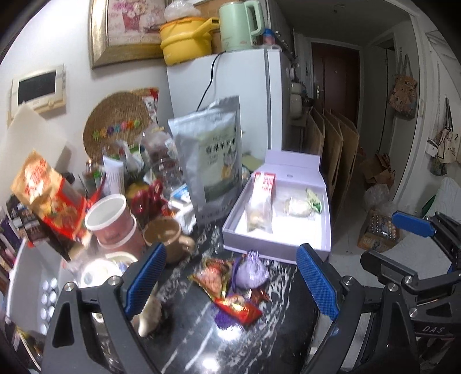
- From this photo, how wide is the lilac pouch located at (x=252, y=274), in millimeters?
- Maybe 59 millimeters.
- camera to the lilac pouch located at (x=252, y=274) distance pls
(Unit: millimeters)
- The lilac pouch located at (x=252, y=274) sits about 289 millimeters away.
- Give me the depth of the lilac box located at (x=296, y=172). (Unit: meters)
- Its depth is about 0.565 meters.
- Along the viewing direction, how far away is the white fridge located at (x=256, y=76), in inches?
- It's 20.8 inches away.
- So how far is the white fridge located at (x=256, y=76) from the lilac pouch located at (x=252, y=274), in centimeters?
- It comes to 61.8 centimeters.
